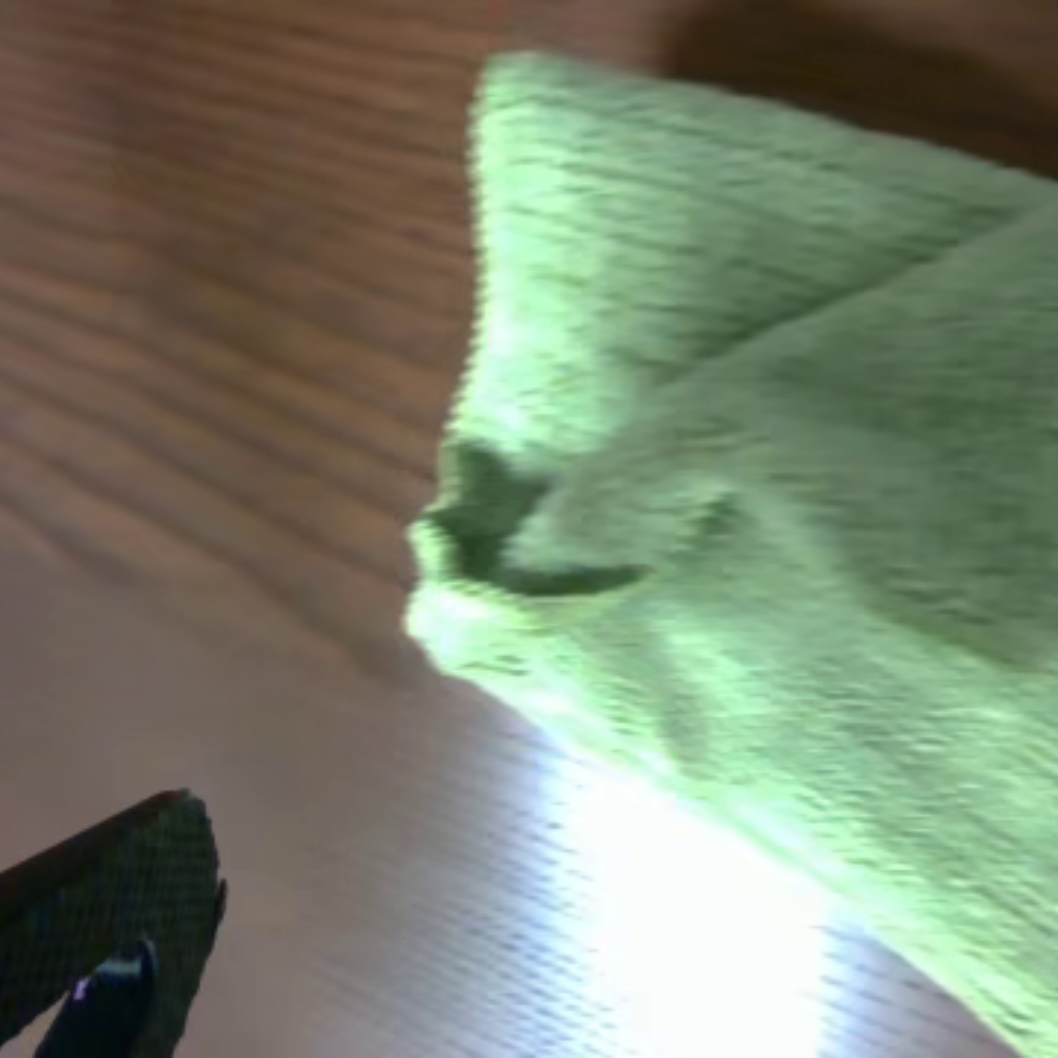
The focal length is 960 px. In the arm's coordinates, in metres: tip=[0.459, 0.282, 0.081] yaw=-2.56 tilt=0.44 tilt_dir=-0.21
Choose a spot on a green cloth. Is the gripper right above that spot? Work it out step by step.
Green cloth: pixel (974, 459)
Spot straight below the gripper: (752, 752)
Offset right in the image ≈ 0.028 m
Offset up in the image ≈ 0.040 m
Image right, in the arm's axes = (cos(yaw), sin(yaw)) = (cos(-2.56), sin(-2.56)) = (-0.836, -0.549)
Image up, in the arm's axes = (-sin(yaw), cos(yaw)) = (0.549, -0.836)
Move = offset right * image right + offset up * image up = 0.028 * (-0.836, -0.549) + 0.040 * (0.549, -0.836) = (-0.001, -0.049) m
Goal = tip + move = (0.459, 0.282) + (-0.001, -0.049) = (0.458, 0.233) m
Length of the move = sqrt((-0.001)^2 + (-0.049)^2) = 0.049 m
Lined up (within 0.02 m)? 0.049 >= 0.02, so no
